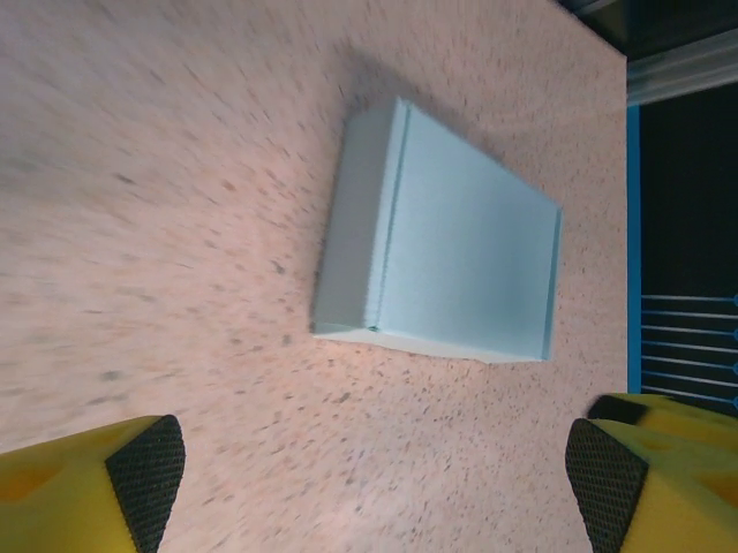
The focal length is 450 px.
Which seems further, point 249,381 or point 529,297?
point 529,297

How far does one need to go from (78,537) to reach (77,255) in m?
0.113

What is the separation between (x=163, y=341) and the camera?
0.169 meters

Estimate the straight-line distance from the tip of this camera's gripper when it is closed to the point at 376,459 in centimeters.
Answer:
16.3

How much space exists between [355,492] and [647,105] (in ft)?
1.800

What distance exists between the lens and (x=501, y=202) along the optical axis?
0.797 ft

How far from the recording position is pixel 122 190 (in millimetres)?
160

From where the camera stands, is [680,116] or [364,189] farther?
[680,116]

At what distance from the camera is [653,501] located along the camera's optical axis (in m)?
0.067

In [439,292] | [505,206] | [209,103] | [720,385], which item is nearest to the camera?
[209,103]

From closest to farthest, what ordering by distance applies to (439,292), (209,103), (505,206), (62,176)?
1. (62,176)
2. (209,103)
3. (439,292)
4. (505,206)

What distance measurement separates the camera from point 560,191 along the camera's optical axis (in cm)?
38.1

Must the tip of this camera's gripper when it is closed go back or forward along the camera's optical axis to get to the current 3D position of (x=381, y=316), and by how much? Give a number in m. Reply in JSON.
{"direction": "forward", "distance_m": 0.095}

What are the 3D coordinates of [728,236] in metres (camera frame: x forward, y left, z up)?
(0.478, -0.387, 0.042)

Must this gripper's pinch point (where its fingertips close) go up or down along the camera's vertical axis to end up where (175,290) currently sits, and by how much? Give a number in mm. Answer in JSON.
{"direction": "up", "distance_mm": 28}

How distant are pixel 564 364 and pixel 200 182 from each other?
33.7 cm

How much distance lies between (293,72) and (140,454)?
0.179 meters

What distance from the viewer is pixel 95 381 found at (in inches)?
6.08

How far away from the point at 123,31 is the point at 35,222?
75 millimetres

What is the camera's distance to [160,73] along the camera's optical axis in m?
0.168

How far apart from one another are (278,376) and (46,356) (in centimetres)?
8.8

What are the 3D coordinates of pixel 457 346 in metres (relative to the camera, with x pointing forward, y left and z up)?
(0.222, -0.044, -0.035)

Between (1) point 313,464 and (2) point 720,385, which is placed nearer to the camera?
(1) point 313,464

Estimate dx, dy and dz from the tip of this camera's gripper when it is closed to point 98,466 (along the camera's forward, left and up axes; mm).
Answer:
(-25, 43, 5)

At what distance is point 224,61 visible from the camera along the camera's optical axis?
184 mm

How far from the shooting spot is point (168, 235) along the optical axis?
170mm

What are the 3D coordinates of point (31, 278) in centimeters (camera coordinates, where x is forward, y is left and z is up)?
(14.2, 10.8, -0.1)
